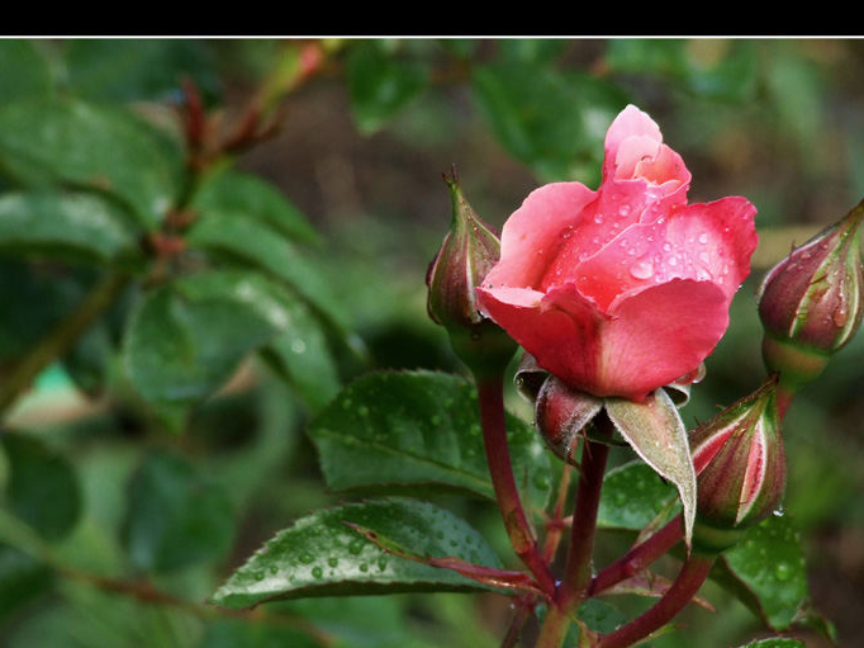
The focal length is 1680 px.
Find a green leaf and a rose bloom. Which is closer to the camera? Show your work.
Green leaf: at (359, 557), depth ≈ 40.3 cm
Rose bloom: at (621, 270), depth ≈ 35.7 cm
Comparison: 35.7 < 40.3
Closer to the camera: rose bloom
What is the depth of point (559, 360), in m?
0.364
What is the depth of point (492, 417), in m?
0.403
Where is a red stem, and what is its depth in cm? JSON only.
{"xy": [507, 481], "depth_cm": 40.2}
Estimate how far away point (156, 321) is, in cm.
55.6
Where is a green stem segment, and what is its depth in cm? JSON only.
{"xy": [559, 604], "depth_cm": 39.7}
